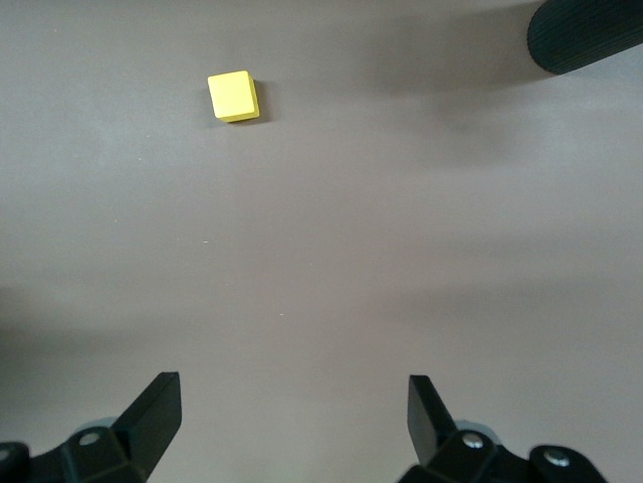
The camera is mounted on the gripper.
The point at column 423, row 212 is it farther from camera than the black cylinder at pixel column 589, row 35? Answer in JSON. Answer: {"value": true}
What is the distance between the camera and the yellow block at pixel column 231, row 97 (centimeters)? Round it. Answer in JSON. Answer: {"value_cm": 47}
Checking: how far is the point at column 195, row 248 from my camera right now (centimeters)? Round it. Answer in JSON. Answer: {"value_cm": 56}
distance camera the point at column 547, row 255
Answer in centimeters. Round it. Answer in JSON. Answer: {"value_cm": 56}
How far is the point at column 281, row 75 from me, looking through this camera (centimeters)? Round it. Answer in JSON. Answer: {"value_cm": 52}
